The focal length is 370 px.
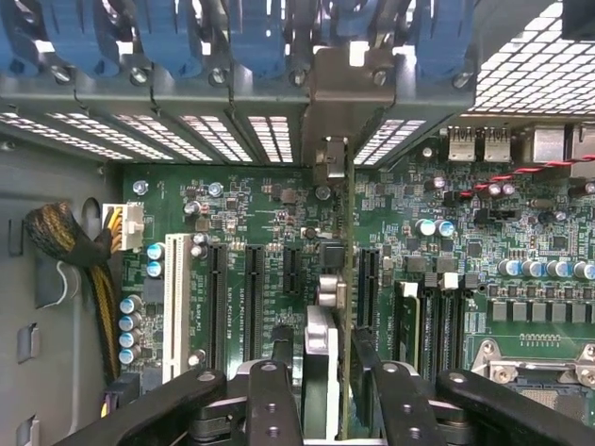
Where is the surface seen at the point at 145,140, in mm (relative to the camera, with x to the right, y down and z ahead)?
(-59, -32, 144)

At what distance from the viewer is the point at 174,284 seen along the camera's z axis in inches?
7.55

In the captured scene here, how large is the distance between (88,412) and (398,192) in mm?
198

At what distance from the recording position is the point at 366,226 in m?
0.202

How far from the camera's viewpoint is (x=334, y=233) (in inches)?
7.56

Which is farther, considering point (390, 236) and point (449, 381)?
point (390, 236)

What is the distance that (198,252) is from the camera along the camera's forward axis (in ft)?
0.635

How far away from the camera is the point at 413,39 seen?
0.085 metres

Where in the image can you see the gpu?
(349, 233)

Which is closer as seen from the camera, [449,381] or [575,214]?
[449,381]

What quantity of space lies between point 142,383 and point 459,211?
19.6 cm

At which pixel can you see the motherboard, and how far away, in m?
[260,198], 0.203 m

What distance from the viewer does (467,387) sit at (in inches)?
3.83

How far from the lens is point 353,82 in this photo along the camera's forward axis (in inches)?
3.64

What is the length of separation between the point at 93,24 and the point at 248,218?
0.426 ft

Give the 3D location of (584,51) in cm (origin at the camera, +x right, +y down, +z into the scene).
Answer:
(8.3, -5.0, 10.7)

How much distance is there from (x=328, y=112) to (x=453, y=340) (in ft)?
0.505

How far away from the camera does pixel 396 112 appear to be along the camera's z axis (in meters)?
0.101
